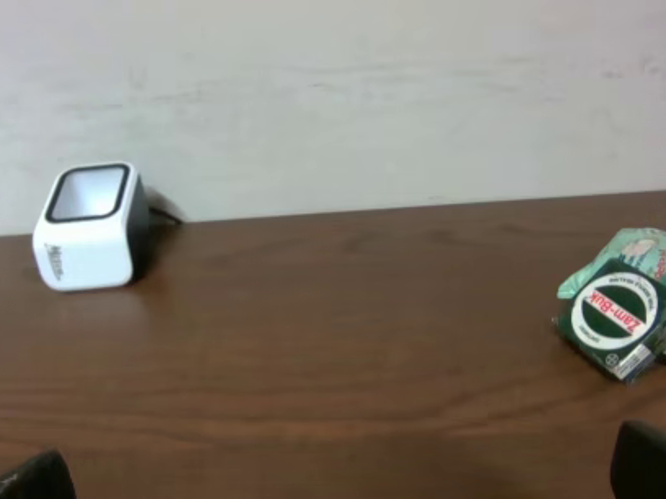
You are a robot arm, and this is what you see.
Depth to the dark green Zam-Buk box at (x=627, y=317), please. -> I'd say 33.6 centimetres.
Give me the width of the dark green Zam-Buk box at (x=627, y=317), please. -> 6.3 centimetres
